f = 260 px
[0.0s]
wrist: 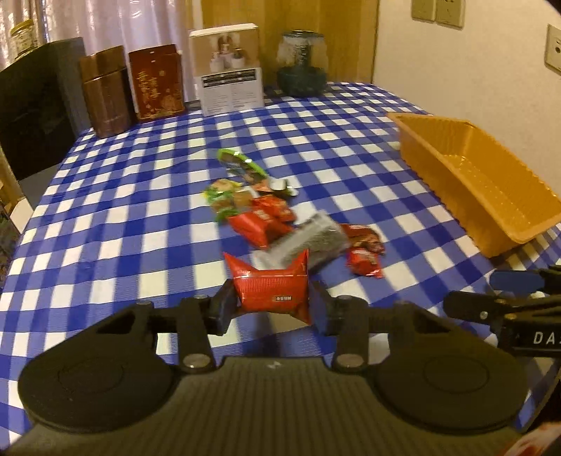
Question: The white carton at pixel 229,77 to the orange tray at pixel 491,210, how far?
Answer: ~19.6 inches

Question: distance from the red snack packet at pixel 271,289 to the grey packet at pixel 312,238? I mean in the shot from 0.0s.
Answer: ~3.8 inches

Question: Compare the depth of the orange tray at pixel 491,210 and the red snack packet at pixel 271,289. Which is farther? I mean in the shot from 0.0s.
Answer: the orange tray

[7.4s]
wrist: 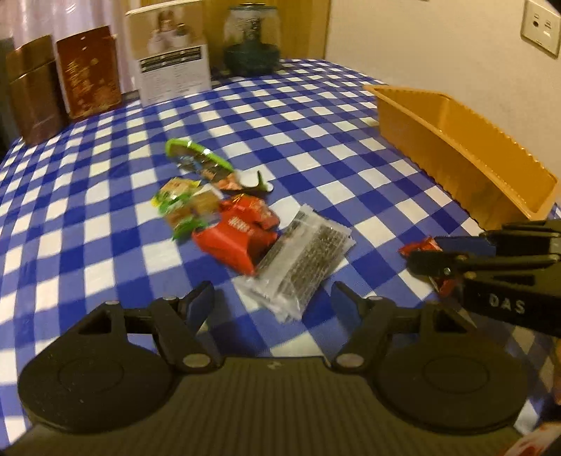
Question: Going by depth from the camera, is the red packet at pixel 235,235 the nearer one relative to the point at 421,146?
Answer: yes

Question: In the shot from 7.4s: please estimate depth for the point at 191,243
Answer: ~7.7 inches

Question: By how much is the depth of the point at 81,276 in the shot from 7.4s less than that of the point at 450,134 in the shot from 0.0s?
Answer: 7.8 inches

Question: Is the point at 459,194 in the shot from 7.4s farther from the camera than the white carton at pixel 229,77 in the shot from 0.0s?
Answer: no

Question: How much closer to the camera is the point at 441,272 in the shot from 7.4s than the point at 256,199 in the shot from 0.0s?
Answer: 5.3 inches

